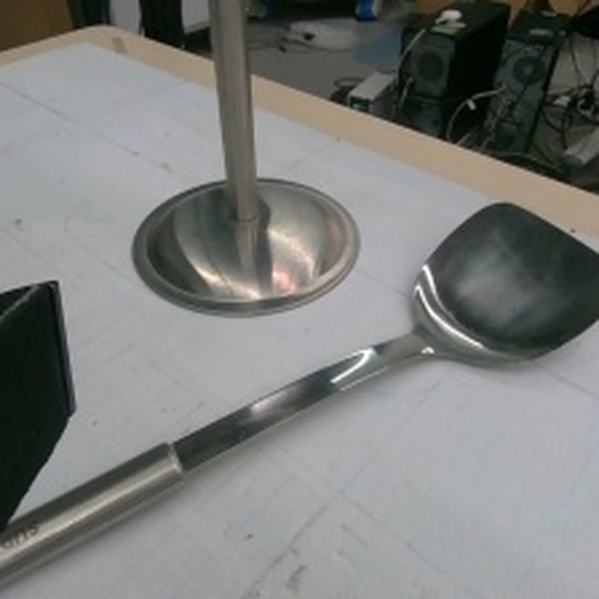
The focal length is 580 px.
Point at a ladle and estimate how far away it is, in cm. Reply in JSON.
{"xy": [514, 287], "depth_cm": 31.4}
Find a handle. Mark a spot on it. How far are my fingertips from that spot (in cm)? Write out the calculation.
Where the fingertips would meet: pixel (326, 311), depth ≈ 11.2 cm
Handle: pixel (41, 533), depth ≈ 22.1 cm
Forward = object depth - fingertip depth = 22.1 - 11.2 = 10.9 cm
Right of the fingertips ≈ -10.0 cm
Down from the fingertips ≈ 9.2 cm
Total distance = √(forward² + right² + down²) = √(10.9² + (-10.0)² + 9.2²) = 17.4 cm
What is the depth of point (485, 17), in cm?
169.9
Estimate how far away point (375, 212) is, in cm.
40.8
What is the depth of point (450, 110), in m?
1.73
